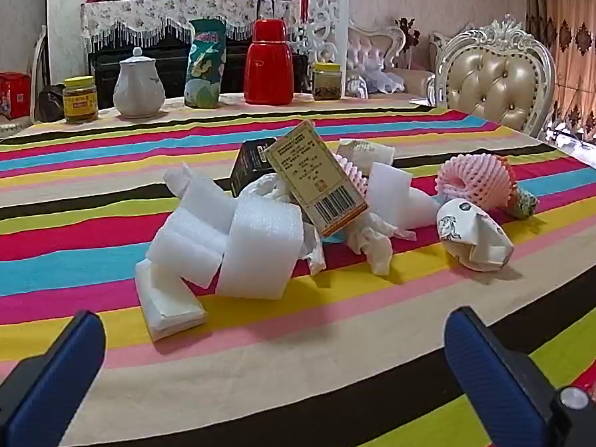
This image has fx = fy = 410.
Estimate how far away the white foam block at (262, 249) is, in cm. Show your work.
True size: about 7.6 cm
Opposite edges: (251, 297), (274, 202)
Apparent size = sqrt((274 - 251)^2 + (297 - 202)^2) = 98 px
Distance from the camera = focal length * true size / apparent size = 410 * 7.6 / 98 = 31.8 cm
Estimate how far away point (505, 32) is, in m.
1.361
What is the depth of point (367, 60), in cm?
351.4
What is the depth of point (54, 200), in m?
0.498
